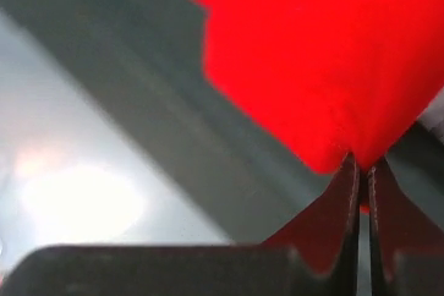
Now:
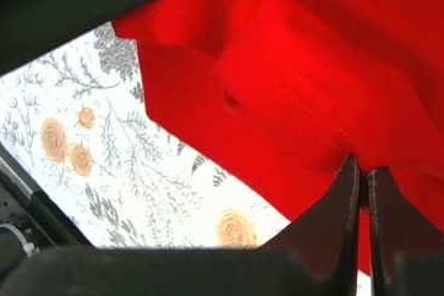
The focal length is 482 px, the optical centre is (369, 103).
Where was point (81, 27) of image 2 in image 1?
moved
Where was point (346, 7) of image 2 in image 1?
out of view
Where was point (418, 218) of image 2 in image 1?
on the gripper
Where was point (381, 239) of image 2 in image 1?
on the gripper
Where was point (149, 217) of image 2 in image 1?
out of view
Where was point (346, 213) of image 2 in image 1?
on the gripper
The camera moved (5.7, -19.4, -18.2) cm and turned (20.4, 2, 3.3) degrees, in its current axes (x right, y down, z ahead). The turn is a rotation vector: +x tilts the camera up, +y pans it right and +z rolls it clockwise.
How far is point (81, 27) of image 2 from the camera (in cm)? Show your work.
Match in image 1: it moved, so can't triangulate
Depth ≈ 17.2 cm
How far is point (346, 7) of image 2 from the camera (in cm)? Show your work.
Match in image 1: out of view, so can't triangulate
Depth ≈ 25.3 cm
